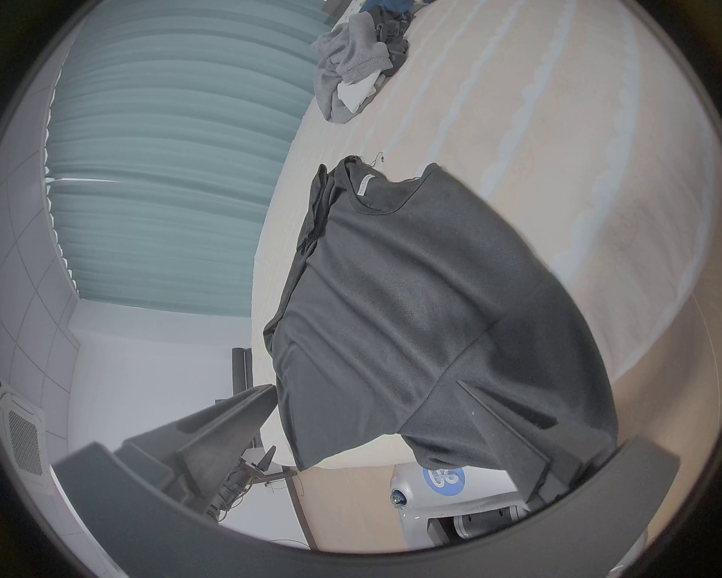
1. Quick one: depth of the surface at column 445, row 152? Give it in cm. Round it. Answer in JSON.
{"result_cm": 15}
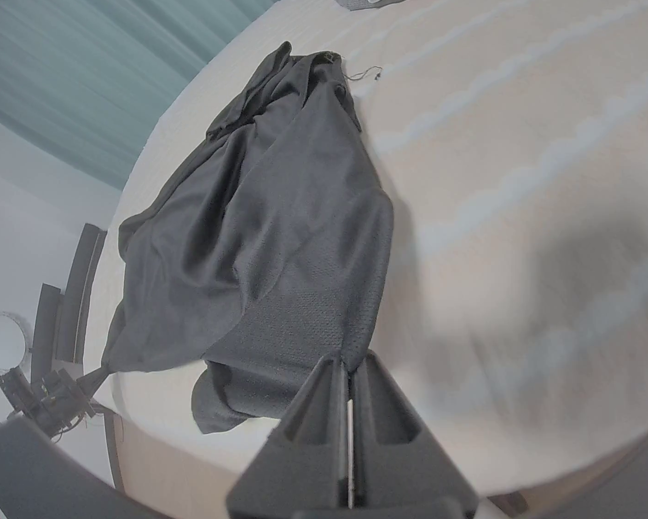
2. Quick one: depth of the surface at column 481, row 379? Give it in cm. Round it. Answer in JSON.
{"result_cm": 9}
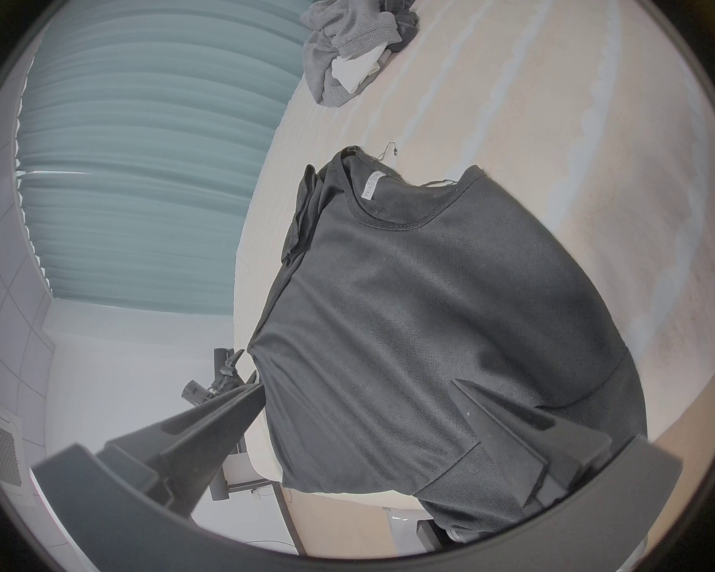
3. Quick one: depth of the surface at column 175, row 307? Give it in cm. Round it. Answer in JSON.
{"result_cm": 187}
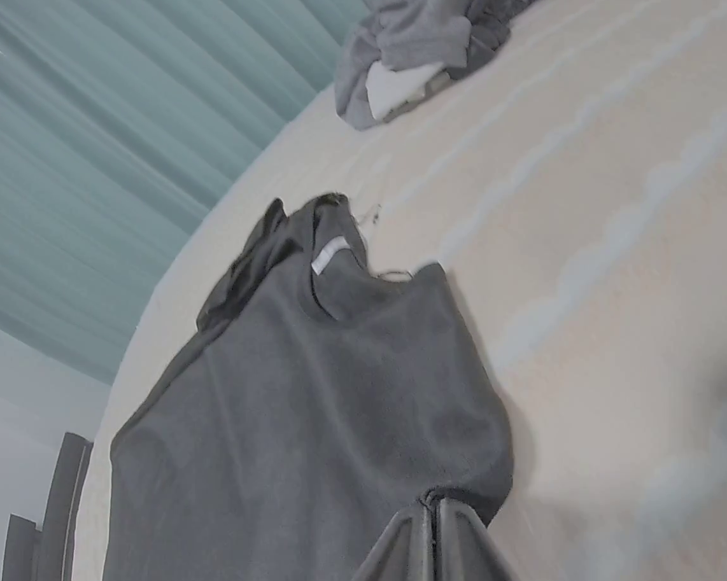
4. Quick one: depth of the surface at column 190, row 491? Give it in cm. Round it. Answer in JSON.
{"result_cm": 22}
